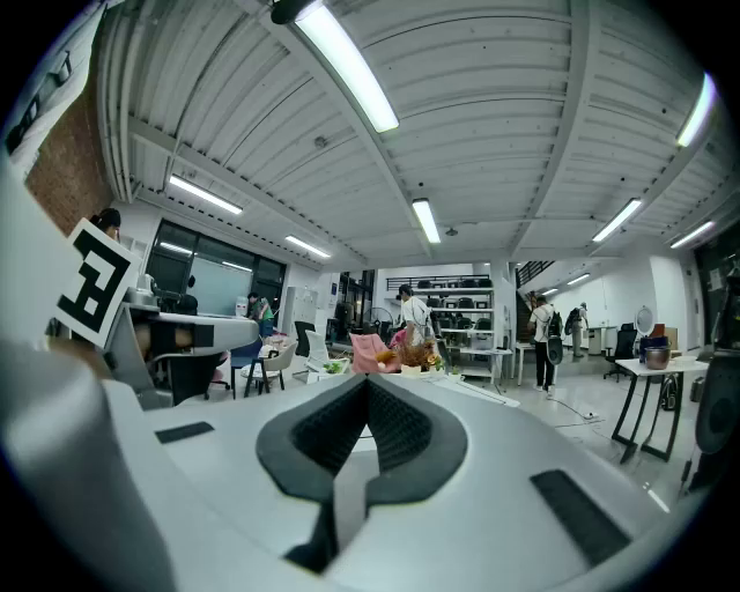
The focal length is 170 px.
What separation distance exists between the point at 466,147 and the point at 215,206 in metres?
4.033

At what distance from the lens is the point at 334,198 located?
2428 millimetres

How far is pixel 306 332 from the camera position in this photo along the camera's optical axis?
7.207ft

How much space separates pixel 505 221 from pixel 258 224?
15.121ft

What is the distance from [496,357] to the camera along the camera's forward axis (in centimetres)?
290.5

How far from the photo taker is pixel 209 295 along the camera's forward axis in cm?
314.2

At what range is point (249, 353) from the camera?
1.953 m

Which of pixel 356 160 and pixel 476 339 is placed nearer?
pixel 356 160

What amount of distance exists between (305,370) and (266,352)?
1053 millimetres

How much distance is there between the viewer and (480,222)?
7.559ft

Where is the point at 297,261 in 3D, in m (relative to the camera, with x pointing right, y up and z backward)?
(-2.073, 0.835, -4.770)

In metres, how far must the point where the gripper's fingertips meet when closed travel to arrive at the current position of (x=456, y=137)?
2.126

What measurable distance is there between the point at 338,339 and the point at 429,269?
13.530 ft

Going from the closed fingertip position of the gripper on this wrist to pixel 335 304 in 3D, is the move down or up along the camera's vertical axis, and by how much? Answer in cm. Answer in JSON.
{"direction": "down", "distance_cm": 39.7}

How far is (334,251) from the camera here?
443.2 cm

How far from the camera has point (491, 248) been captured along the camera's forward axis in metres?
3.398

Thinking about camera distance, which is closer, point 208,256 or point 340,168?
point 340,168

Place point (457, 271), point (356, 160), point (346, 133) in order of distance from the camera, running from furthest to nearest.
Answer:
1. point (457, 271)
2. point (356, 160)
3. point (346, 133)

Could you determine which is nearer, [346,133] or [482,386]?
[346,133]

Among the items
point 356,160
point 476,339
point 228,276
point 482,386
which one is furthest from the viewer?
point 228,276

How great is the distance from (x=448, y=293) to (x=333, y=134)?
342.2 centimetres

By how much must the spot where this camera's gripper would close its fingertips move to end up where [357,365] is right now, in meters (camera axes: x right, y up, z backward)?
(-0.169, -1.042, -2.318)

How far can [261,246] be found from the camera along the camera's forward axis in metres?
3.929

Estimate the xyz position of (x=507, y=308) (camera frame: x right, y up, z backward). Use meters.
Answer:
(4.213, -0.530, -4.555)

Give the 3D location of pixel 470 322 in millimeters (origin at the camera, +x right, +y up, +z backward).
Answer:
(1993, -620, -3176)

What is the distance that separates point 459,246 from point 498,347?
224.9 centimetres

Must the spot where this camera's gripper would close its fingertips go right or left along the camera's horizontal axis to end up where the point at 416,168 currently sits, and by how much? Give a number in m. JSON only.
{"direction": "right", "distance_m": 0.556}
